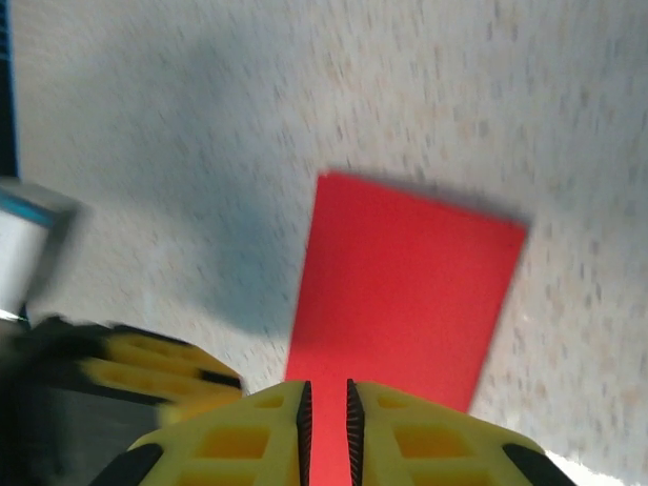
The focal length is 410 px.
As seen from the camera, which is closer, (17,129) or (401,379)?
(401,379)

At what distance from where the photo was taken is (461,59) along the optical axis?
0.147m

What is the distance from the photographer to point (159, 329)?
1.043ft

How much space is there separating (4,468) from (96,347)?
4.9cm

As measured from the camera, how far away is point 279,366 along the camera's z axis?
225 mm

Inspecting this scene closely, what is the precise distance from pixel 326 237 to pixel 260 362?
9.0 cm

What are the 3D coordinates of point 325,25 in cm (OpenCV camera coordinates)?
(0.1, -9.9, 18.7)

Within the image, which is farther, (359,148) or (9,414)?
(359,148)

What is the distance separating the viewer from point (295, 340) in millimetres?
215

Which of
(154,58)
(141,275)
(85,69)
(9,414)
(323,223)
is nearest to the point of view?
(9,414)

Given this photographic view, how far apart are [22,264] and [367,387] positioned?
0.118 meters

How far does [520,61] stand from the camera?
0.134 meters

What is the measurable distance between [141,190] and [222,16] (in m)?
0.148

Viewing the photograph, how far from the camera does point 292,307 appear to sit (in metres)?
0.214

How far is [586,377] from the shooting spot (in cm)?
12.8

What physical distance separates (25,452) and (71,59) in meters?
0.394

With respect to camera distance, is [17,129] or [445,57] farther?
[17,129]

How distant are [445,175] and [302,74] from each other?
91 millimetres

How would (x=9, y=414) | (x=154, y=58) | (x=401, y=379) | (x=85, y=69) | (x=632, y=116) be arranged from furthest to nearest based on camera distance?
(x=85, y=69) > (x=154, y=58) > (x=401, y=379) > (x=9, y=414) > (x=632, y=116)

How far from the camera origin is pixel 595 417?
0.415ft

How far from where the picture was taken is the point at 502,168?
140 mm

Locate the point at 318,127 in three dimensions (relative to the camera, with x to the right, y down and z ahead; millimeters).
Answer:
(-3, -54, 195)

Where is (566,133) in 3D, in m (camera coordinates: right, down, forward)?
(0.075, -0.034, 0.127)
